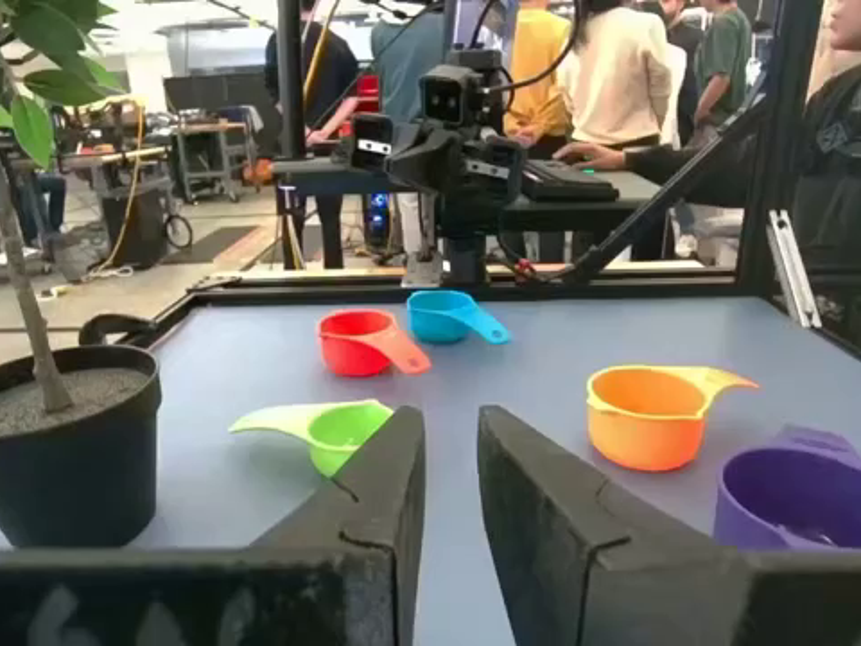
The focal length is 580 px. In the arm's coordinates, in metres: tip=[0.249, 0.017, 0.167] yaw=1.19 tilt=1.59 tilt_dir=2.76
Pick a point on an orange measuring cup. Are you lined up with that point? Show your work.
Orange measuring cup: at (662, 436)
Spot straight below the gripper: below the image
Error right in the image: about 0.157 m
Error up in the image: about 0.242 m
Image right, in the arm's axes = (cos(yaw), sin(yaw)) = (cos(1.19), sin(1.19)) = (0.372, 0.928)
Image up, in the arm's axes = (-sin(yaw), cos(yaw)) = (-0.928, 0.372)
Move = error right * image right + error up * image up = 0.157 * (0.372, 0.928) + 0.242 * (-0.928, 0.372) = (-0.166, 0.236) m
New position = tip + move = (0.249, 0.017) + (-0.166, 0.236) = (0.083, 0.253) m
Distance to move = sqrt((-0.166)^2 + 0.236^2) = 0.289 m
Lined up (within 0.02 m)? 0.289 >= 0.02, so no
